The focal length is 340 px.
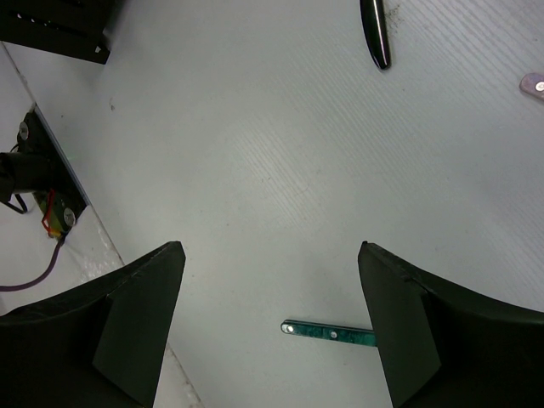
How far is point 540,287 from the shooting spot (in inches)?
9.17

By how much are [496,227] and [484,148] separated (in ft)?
0.191

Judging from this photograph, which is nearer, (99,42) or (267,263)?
(267,263)

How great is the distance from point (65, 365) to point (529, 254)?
28.0 centimetres

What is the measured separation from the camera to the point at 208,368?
41.6cm

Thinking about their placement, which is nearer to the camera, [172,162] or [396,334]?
[396,334]

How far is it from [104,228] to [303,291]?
320 millimetres

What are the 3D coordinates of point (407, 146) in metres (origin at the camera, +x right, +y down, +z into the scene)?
(0.110, -0.044, 0.265)

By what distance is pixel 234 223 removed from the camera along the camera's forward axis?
1.195 ft

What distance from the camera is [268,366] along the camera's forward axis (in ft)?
1.203

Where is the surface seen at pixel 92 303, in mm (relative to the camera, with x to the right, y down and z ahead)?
(-42, 24, 79)

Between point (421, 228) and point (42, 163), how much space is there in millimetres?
527

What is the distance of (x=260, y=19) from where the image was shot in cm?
31.5

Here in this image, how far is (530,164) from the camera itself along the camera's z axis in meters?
0.226

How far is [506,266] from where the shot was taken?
24.2 centimetres

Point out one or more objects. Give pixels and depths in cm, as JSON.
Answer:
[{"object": "teal handle", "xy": [329, 331], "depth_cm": 31.6}]

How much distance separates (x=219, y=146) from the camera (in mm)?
360

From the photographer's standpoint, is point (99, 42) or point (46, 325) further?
point (99, 42)
